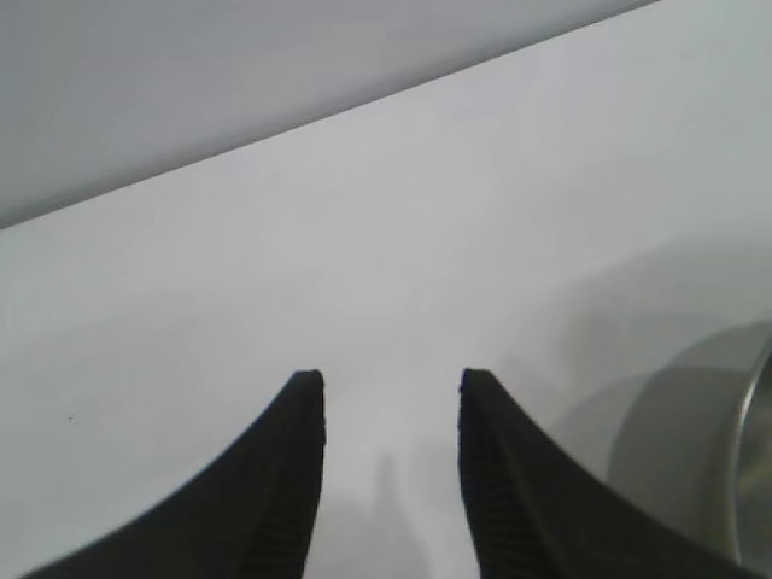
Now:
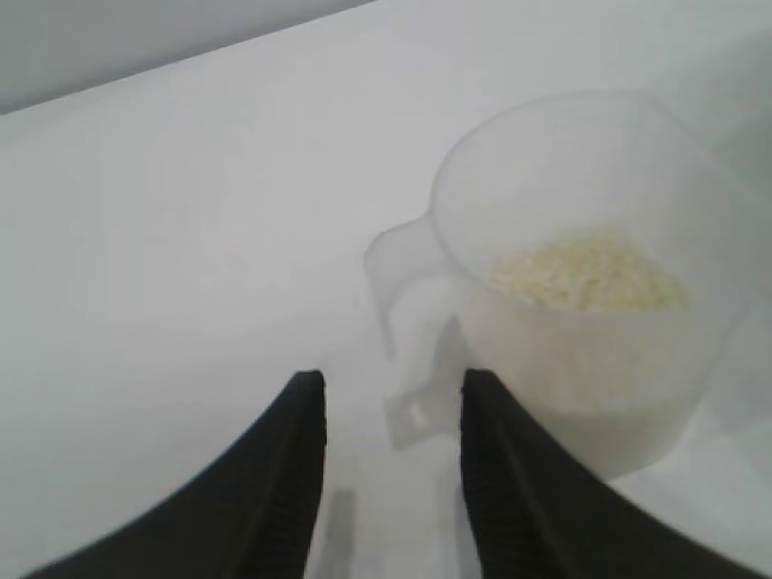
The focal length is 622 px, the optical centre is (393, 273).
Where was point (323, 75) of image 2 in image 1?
[146, 294]
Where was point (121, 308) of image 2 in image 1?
out of view
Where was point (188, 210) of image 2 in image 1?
[12, 525]
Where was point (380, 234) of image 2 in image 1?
hidden
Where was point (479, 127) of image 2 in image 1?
hidden
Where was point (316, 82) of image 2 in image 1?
[139, 308]
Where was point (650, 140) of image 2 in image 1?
hidden
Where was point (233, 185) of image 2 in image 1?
[59, 483]
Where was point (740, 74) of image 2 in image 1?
[547, 337]
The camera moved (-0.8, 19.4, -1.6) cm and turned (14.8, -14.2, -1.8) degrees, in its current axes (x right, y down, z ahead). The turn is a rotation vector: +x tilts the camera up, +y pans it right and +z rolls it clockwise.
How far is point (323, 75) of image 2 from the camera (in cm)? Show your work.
Same point in image 1: (146, 294)
Lens distortion: small
Corrected for the turn = (146, 294) rotated by (-14.8, 14.2, 1.8) degrees = (303, 449)
Shift in y = 449 - 75 = 374 px
Pixels from centre = 449 - 273 = 176 px
Depth = (focal length · move down - pixels from centre · move ahead) / shift = (622 · 19.4 - 176 · (-1.6)) / 374 = (12066.8 - (-281.6)) / 374 = 12348.4 / 374 = 33.0 cm
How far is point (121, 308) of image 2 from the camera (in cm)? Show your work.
Same point in image 1: out of view, so can't triangulate
Depth ≈ 23.6 cm
